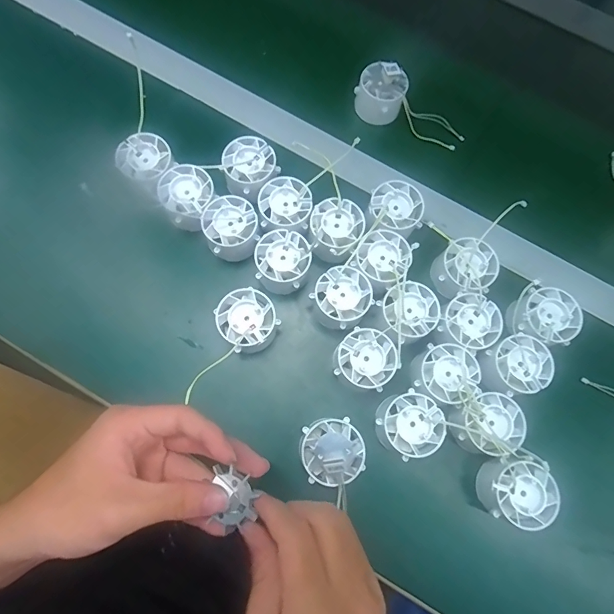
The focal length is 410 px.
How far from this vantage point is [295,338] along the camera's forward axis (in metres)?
0.381

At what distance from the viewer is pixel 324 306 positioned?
354 mm

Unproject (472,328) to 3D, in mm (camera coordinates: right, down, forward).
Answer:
(144, 18, 356)

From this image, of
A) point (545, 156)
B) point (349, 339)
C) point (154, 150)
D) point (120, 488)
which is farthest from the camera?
point (545, 156)

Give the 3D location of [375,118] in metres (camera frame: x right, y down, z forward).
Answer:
(0.073, -0.201, 0.436)

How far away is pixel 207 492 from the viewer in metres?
0.243

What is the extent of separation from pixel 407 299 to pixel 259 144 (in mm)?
199

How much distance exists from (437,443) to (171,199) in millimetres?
305

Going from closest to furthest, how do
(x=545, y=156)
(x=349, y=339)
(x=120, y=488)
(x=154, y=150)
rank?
1. (x=120, y=488)
2. (x=349, y=339)
3. (x=154, y=150)
4. (x=545, y=156)

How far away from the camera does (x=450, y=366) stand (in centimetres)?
34.6

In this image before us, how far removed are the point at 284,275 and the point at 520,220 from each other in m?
0.295

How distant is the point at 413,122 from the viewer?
0.435m

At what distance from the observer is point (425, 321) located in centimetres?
35.2

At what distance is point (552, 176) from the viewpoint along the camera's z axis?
457mm

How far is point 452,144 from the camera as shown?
0.444 metres

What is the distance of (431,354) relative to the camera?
34.9cm

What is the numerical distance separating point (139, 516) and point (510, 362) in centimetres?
29.8

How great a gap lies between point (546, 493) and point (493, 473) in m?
0.039

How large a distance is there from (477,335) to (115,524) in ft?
0.976

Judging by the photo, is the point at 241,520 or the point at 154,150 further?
the point at 154,150

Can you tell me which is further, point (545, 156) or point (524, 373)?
point (545, 156)

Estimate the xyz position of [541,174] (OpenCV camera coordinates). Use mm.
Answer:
(264, -149, 461)

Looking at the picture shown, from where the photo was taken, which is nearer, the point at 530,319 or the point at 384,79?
the point at 530,319
